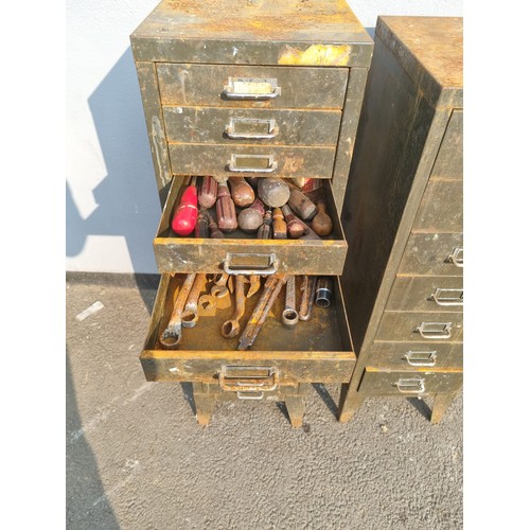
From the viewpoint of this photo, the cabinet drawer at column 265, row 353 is 734mm away.
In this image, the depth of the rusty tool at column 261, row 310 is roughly 825mm.
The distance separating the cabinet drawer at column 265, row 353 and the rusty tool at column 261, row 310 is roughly 104mm.
